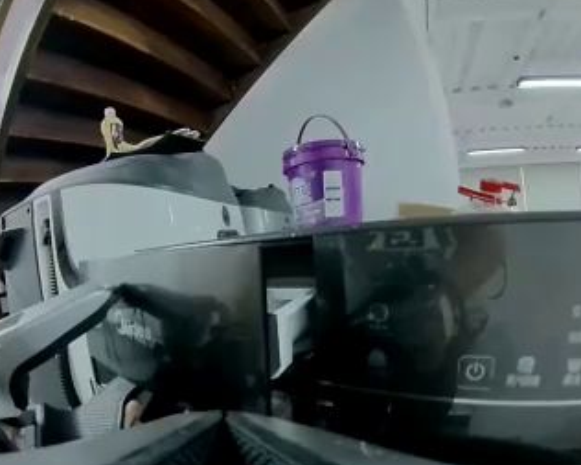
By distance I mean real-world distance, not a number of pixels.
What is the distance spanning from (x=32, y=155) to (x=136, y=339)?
1592 millimetres

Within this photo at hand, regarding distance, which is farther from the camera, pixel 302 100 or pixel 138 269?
pixel 302 100

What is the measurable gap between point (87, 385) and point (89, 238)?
326mm

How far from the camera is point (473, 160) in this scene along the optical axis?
532.2cm

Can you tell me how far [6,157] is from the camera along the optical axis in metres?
0.923

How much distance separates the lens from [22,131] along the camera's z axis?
0.869 meters

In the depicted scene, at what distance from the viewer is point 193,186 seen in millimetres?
577

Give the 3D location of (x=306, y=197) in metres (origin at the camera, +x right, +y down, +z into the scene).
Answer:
(0.030, -0.067, 0.541)

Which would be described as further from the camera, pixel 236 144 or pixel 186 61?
pixel 236 144

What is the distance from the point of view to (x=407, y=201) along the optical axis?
5.098 ft

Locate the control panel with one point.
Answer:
(517, 348)

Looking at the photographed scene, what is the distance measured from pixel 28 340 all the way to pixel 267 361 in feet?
0.425

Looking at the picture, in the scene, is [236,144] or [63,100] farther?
[236,144]

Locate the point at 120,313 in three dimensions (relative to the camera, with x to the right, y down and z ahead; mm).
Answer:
(-112, 52, 156)

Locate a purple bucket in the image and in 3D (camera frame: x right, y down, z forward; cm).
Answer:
(324,182), at (6.3, -9.1, 52.5)

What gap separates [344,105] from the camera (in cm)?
158.7

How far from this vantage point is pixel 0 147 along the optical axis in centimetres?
80.6

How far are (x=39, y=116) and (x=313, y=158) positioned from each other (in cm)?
131.8

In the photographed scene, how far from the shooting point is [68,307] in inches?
4.70
